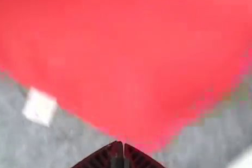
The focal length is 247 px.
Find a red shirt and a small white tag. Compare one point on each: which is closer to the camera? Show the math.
Red shirt: pixel (123, 50), depth ≈ 16.5 cm
Small white tag: pixel (40, 109), depth ≈ 18.5 cm
Depths: 16.5 < 18.5
Answer: red shirt
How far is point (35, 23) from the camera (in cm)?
15.8
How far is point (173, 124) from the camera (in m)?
0.189
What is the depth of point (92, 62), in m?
0.169
